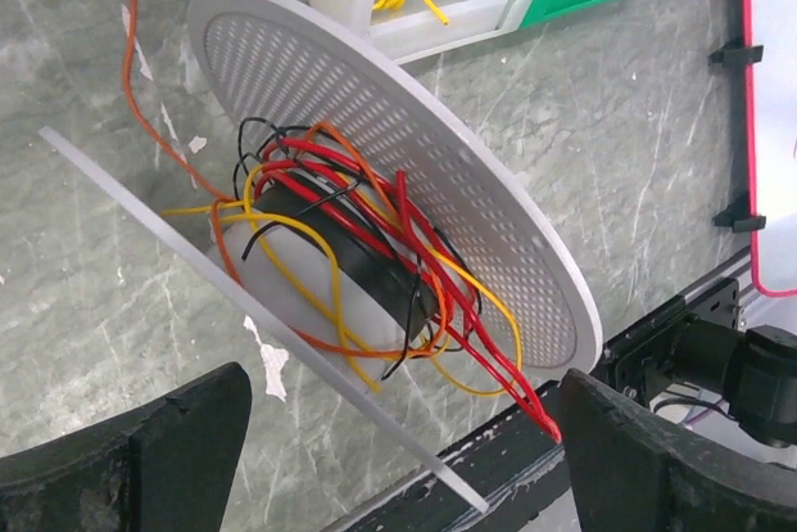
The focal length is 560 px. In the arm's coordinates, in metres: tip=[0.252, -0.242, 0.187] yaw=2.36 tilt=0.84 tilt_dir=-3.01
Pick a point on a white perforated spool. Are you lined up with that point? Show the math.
White perforated spool: pixel (291, 68)
Spot straight below the gripper: (337, 333)
Error right in the image ≈ -0.007 m
Error up in the image ≈ 0.081 m
Image right, in the arm's axes = (cos(yaw), sin(yaw)) = (cos(2.36), sin(2.36)) = (-0.710, 0.704)
Image up, in the arm's axes = (-sin(yaw), cos(yaw)) = (-0.704, -0.710)
Move = error right × image right + error up × image up = -0.007 × (-0.710, 0.704) + 0.081 × (-0.704, -0.710) = (-0.052, -0.062) m
New position = tip + move = (0.252, -0.242) + (-0.052, -0.062) = (0.200, -0.304) m
Length of the move = √((-0.052)² + (-0.062)²) = 0.081 m
Lined up (within 0.02 m)? 0.081 ≥ 0.02, so no
